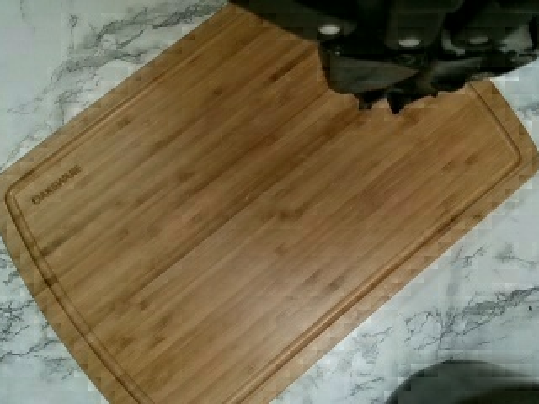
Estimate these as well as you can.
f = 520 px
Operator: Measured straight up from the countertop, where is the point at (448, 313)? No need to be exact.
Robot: About 0 cm.
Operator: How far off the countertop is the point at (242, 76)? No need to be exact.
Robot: About 2 cm.
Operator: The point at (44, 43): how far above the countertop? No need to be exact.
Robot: About 0 cm.
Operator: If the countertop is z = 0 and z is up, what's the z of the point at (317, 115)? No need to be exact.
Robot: About 2 cm.
